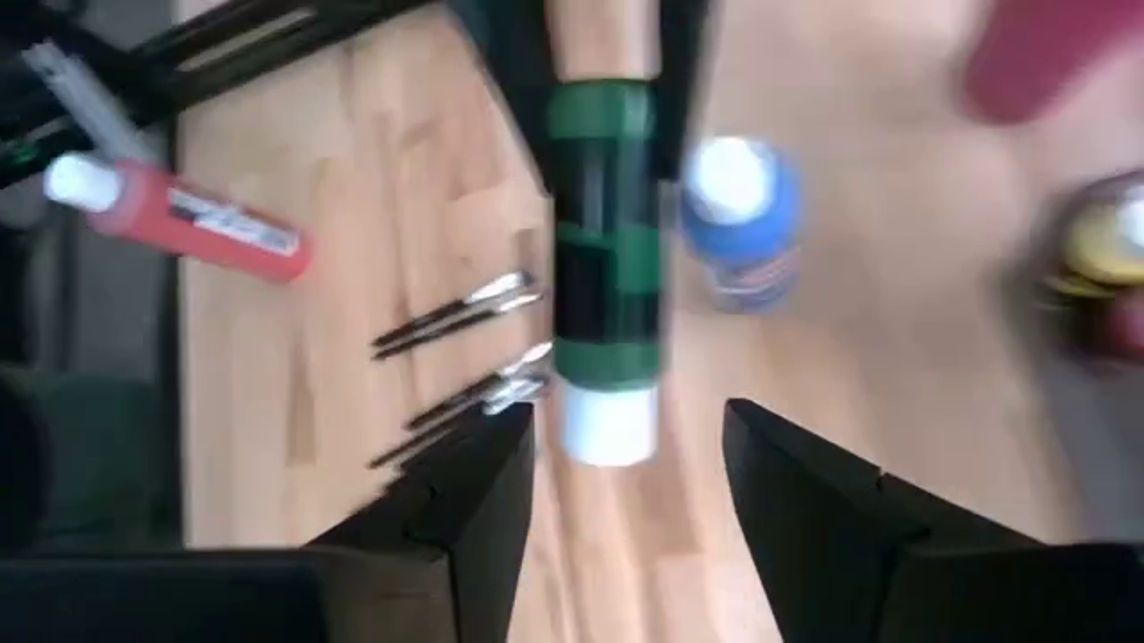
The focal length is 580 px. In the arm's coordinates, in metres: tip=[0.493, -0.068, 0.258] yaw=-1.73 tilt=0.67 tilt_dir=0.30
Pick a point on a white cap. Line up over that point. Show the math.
White cap: pixel (610, 427)
Spot straight below the gripper: (747, 450)
Gap right in the picture ≈ -0.021 m
Gap up in the picture ≈ 0.002 m
Picture right, in the arm's axes = (cos(yaw), sin(yaw)) = (cos(-1.73), sin(-1.73)) = (-0.159, -0.987)
Picture up, in the arm's axes = (-sin(yaw), cos(yaw)) = (0.987, -0.159)
Move = gap right · picture right + gap up · picture up = -0.021 · (-0.159, -0.987) + 0.002 · (0.987, -0.159) = (0.005, 0.020) m
Target = tip + move = (0.493, -0.068) + (0.005, 0.020) = (0.498, -0.048) m
Length of the move = √(0.005² + 0.020²) = 0.021 m
Lined up before moving (within 0.02 m)? 0.021 ≥ 0.02, so no
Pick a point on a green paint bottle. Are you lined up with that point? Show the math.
Green paint bottle: pixel (601, 118)
Spot straight below the gripper: (747, 450)
Gap right in the picture ≈ -0.011 m
Gap up in the picture ≈ 0.073 m
Picture right, in the arm's axes = (cos(yaw), sin(yaw)) = (cos(-1.73), sin(-1.73)) = (-0.159, -0.987)
Picture up, in the arm's axes = (-sin(yaw), cos(yaw)) = (0.987, -0.159)
Move = gap right · picture right + gap up · picture up = -0.011 · (-0.159, -0.987) + 0.073 · (0.987, -0.159) = (0.074, -0.001) m
Target = tip + move = (0.493, -0.068) + (0.074, -0.001) = (0.567, -0.069) m
Length of the move = √(0.074² + (-0.001)²) = 0.074 m
Lined up (within 0.02 m)? 0.074 ≥ 0.02, so no
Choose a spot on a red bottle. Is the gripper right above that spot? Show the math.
Red bottle: pixel (140, 204)
Spot straight below the gripper: (747, 450)
Gap right in the picture ≈ -0.332 m
Gap up in the picture ≈ 0.143 m
Picture right, in the arm's axes = (cos(yaw), sin(yaw)) = (cos(-1.73), sin(-1.73)) = (-0.159, -0.987)
Picture up, in the arm's axes = (-sin(yaw), cos(yaw)) = (0.987, -0.159)
Move = gap right · picture right + gap up · picture up = -0.332 · (-0.159, -0.987) + 0.143 · (0.987, -0.159) = (0.194, 0.305) m
Target = tip + move = (0.493, -0.068) + (0.194, 0.305) = (0.687, 0.237) m
Length of the move = √(0.194² + 0.305²) = 0.361 m
Lined up (within 0.02 m)? 0.361 ≥ 0.02, so no
